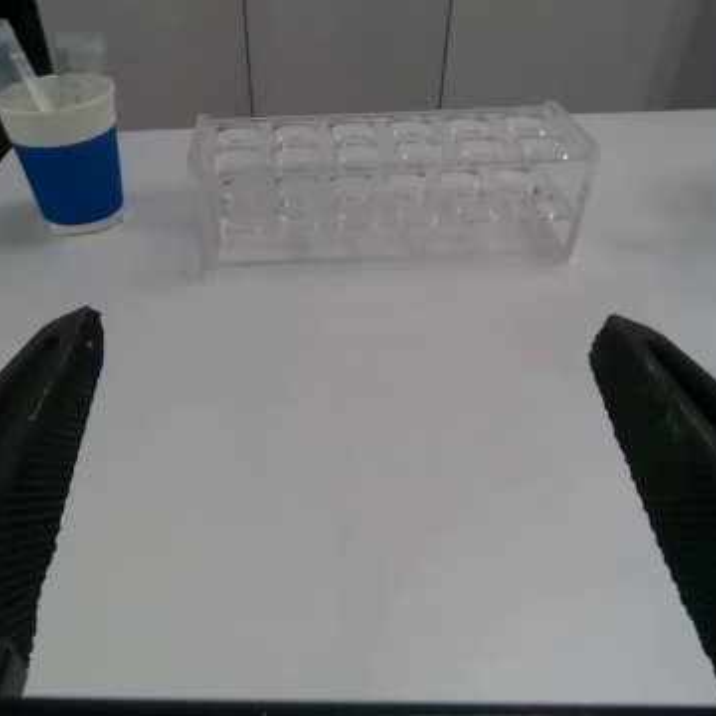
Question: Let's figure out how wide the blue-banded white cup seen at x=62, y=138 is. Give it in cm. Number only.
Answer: 6.4

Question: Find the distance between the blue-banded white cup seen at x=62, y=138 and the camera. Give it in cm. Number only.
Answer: 40.6

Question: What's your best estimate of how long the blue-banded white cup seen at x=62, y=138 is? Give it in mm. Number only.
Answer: 104

